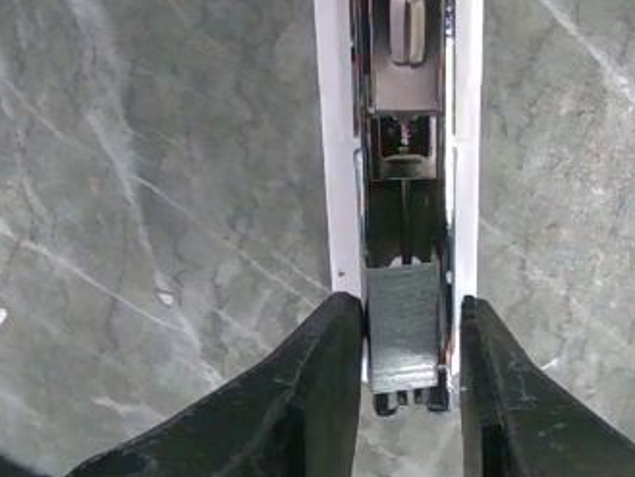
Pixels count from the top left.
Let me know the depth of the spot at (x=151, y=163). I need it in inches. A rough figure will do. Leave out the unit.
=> 7
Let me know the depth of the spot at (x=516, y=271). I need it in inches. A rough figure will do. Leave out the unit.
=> 7
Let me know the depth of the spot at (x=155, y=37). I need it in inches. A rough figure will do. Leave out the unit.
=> 6
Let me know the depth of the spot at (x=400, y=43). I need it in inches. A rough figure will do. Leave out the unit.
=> 5
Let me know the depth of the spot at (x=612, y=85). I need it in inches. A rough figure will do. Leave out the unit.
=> 6
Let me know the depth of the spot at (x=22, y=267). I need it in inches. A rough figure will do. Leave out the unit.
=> 7
